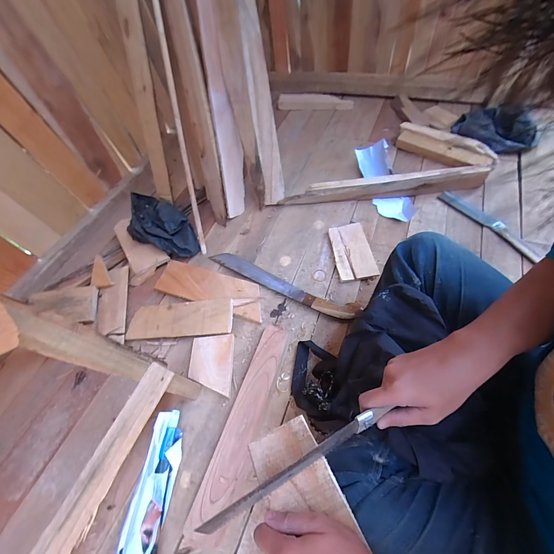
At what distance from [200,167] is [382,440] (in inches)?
33.25

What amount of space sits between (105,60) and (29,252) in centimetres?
63.8

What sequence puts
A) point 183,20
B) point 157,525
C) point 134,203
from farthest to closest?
point 134,203
point 183,20
point 157,525

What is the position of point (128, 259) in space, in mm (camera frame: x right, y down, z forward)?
(-415, -48, 821)

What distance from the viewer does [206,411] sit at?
589 millimetres

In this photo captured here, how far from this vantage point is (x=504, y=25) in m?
1.08

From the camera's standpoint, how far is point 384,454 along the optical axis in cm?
34.3

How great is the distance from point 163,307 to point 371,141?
945mm

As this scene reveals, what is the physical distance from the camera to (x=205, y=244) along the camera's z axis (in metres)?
0.85

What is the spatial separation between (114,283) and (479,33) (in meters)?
1.58

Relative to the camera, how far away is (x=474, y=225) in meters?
0.78

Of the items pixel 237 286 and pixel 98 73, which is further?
pixel 98 73

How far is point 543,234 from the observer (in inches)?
28.00

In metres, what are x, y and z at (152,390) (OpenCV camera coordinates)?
(-0.189, 0.174, 0.439)

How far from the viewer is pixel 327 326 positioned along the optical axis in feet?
2.18

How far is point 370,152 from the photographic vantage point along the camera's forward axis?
3.010 feet

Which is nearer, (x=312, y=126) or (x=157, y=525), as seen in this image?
(x=157, y=525)

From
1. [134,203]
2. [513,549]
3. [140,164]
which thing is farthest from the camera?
[140,164]

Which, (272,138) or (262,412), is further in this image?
(272,138)

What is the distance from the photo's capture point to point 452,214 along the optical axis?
80.7 cm

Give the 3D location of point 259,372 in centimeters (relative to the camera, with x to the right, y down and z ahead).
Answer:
(-3.6, 19.9, 59.3)

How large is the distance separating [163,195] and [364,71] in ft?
3.50

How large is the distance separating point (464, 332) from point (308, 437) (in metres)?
0.22
